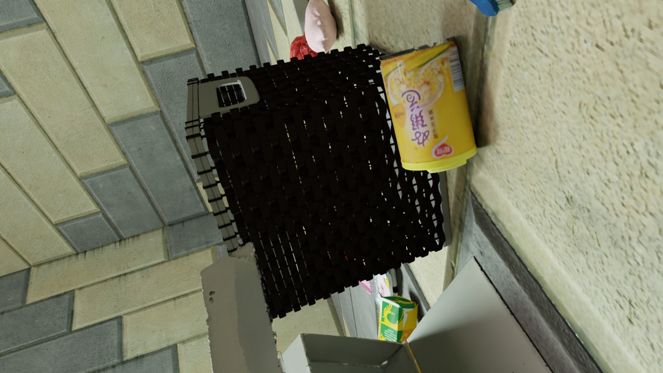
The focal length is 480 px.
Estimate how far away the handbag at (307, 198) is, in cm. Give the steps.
Endpoints: (303, 163), (317, 230)
True span ≈ 16.7 cm
Span in the image = √((317 − 303)² + (230 − 163)²) = 68 px
Depth = focal length × true span ÷ span in the image = 480 × 16.7 ÷ 68 = 117.9 cm
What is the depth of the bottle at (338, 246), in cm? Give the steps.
Endpoints: (337, 232), (345, 260)
True span ≈ 6.7 cm
Span in the image = √((345 − 337)² + (260 − 232)²) = 29 px
Depth = focal length × true span ÷ span in the image = 480 × 6.7 ÷ 29 = 110.9 cm
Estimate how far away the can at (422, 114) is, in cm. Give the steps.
Endpoints: (416, 49), (441, 171)
True span ≈ 10.9 cm
Span in the image = √((441 − 416)² + (171 − 49)²) = 125 px
Depth = focal length × true span ÷ span in the image = 480 × 10.9 ÷ 125 = 41.9 cm
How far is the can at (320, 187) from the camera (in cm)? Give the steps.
Endpoints: (302, 185), (338, 185)
True span ≈ 7.9 cm
Span in the image = 338 − 302 = 36 px
Depth = focal length × true span ÷ span in the image = 480 × 7.9 ÷ 36 = 105.3 cm
